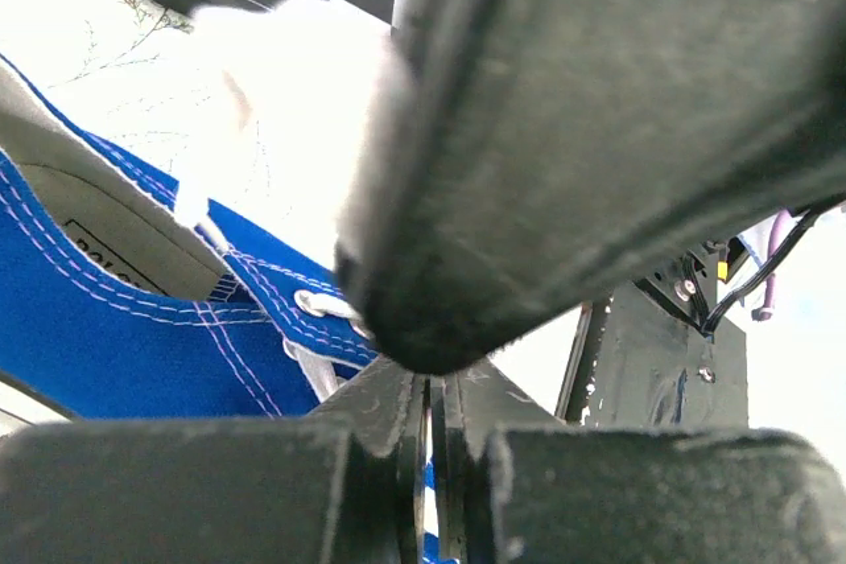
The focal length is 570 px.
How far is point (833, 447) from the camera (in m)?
0.393
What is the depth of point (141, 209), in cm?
14.5
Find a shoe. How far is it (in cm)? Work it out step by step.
Location: (127, 313)
Endpoints: (13, 397), (161, 172)
Apparent size = sqrt((161 - 13)**2 + (397 - 172)**2) = 269 px
Real size ~ 6.7 cm
Distance from the camera = focal length * real size / apparent size = 570 * 6.7 / 269 = 14.2 cm
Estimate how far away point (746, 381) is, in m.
0.365
